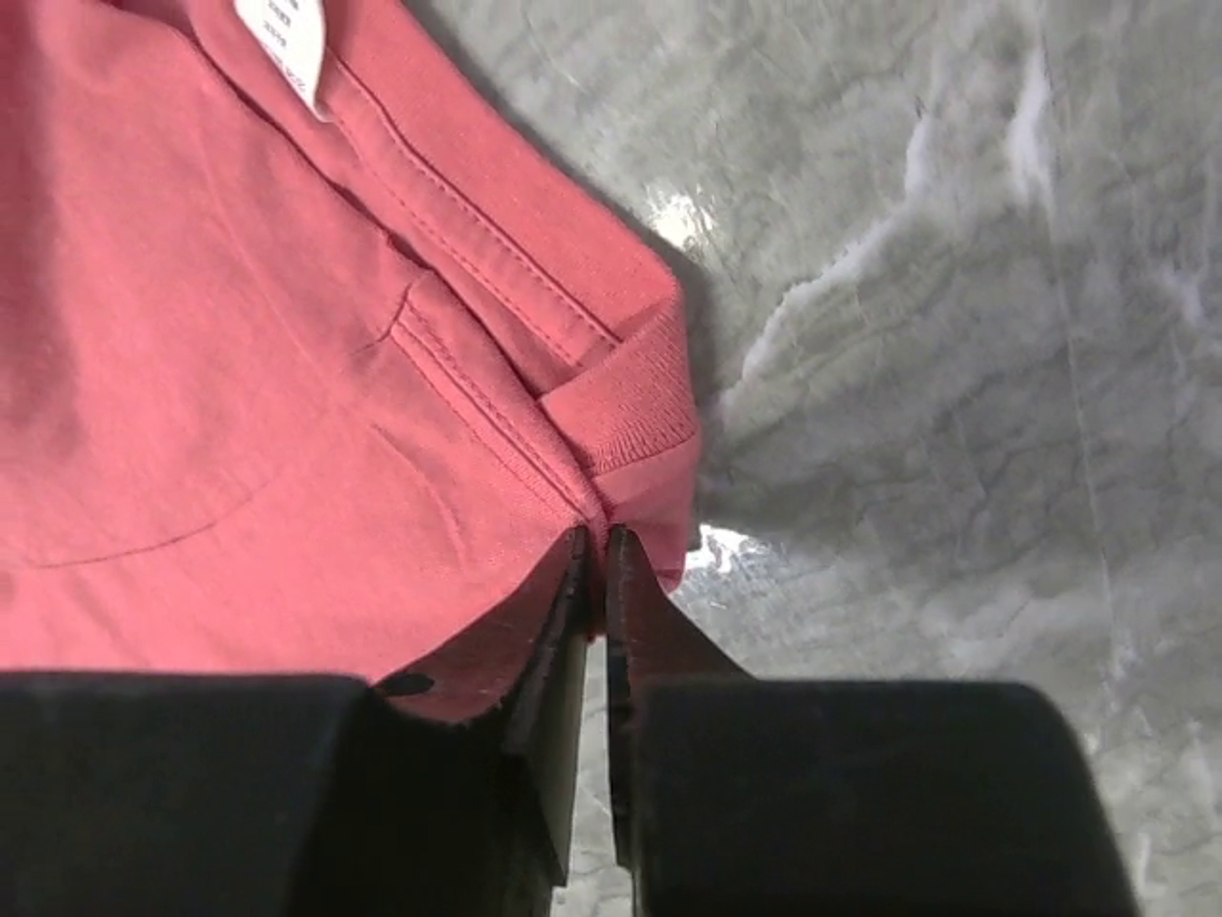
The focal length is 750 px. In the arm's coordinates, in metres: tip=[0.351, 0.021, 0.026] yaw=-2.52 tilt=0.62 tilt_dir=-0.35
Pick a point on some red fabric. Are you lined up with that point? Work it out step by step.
Red fabric: at (325, 367)
Spot straight below the gripper: (627, 518)
Gap right in the image ≈ -0.079 m
Gap up in the image ≈ 0.026 m
Image right, in the arm's axes = (cos(yaw), sin(yaw)) = (cos(-2.52), sin(-2.52)) = (-0.813, -0.582)
Image up, in the arm's axes = (-sin(yaw), cos(yaw)) = (0.582, -0.813)
Move = gap right × image right + gap up × image up = -0.079 × (-0.813, -0.582) + 0.026 × (0.582, -0.813) = (0.079, 0.025) m
New position = tip + move = (0.351, 0.021) + (0.079, 0.025) = (0.430, 0.046) m
Distance to move = √(0.079² + 0.025²) = 0.083 m
Lined up (within 0.02 m)? 0.083 ≥ 0.02, so no
